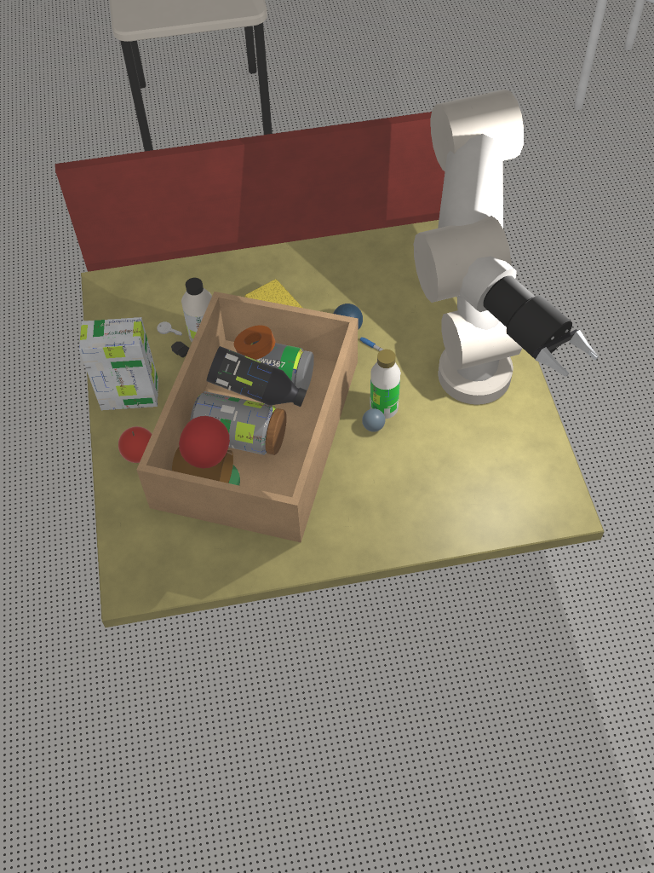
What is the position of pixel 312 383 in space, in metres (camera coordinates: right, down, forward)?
(-0.025, -0.095, 1.758)

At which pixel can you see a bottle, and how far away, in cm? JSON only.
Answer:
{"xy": [253, 378], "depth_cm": 160.3}

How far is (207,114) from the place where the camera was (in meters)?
3.25

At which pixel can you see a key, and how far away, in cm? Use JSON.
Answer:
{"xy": [167, 328], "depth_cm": 183.5}

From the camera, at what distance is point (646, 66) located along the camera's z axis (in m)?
3.34

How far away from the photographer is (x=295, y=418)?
171.6 centimetres

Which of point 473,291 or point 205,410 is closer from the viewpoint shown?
point 473,291

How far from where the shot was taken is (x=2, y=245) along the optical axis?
115.53 inches

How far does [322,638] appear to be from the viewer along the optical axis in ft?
7.29

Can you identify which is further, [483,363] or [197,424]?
[483,363]

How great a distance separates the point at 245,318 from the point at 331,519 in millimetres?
403

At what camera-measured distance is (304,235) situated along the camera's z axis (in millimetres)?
2139

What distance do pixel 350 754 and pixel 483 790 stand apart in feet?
0.93

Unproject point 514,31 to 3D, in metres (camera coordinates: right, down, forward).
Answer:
(0.661, -1.423, 3.464)

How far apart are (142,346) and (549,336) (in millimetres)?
684

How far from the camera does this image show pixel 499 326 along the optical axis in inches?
63.76

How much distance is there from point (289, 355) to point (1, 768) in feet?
3.65

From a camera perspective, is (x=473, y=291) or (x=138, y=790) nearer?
(x=473, y=291)

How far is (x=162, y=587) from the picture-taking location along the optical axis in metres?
1.54
